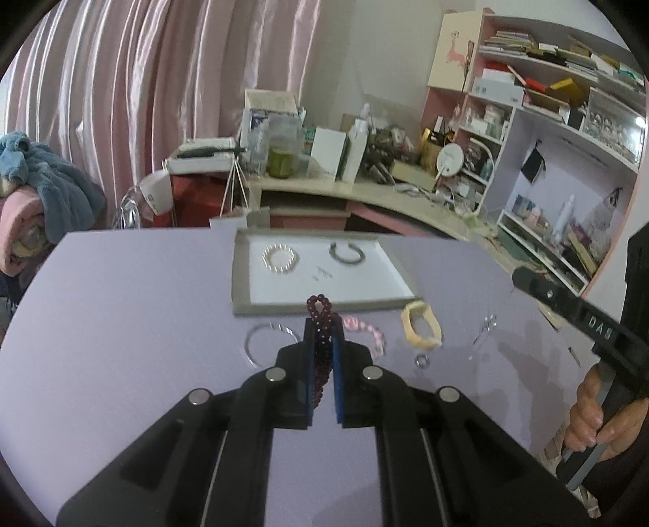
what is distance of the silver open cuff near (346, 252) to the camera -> 49.4 cm
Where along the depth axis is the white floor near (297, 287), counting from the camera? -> 38.8 cm
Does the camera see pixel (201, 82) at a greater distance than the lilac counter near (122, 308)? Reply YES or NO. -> YES
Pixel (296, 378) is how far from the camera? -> 7.5 cm
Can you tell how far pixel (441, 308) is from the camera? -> 41.7 cm
